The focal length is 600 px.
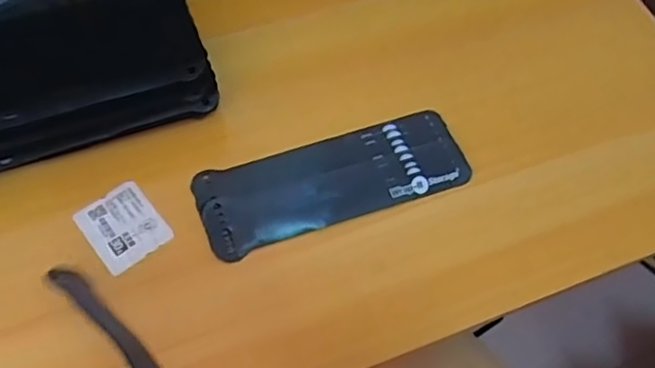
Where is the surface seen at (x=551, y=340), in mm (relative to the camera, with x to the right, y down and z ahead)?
(329, 230, 887)

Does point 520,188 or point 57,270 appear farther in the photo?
point 520,188

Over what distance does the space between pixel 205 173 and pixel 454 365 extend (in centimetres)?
24.0

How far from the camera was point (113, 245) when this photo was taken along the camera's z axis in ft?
1.386

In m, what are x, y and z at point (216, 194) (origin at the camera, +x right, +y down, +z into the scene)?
(-0.081, 0.008, 0.439)

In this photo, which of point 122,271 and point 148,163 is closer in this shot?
point 122,271

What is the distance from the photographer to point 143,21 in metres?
0.469

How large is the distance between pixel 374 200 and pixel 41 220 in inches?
9.35

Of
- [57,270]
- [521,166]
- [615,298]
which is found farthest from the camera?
[615,298]

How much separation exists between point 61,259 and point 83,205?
4.4cm

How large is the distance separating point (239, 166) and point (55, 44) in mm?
171

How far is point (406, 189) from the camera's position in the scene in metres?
0.448

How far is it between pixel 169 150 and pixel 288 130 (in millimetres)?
93

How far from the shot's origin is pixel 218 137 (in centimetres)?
47.2

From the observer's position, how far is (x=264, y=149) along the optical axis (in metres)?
0.462

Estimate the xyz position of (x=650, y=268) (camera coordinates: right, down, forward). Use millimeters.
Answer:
(514, 135, 960)

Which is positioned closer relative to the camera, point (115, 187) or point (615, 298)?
point (115, 187)

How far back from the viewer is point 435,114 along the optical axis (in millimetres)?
484

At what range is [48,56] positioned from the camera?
45.9 cm

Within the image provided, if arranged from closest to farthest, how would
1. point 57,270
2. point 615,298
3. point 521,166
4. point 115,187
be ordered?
point 57,270 → point 115,187 → point 521,166 → point 615,298

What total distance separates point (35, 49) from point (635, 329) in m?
0.863

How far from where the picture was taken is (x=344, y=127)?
475mm

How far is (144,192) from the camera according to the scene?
0.442m
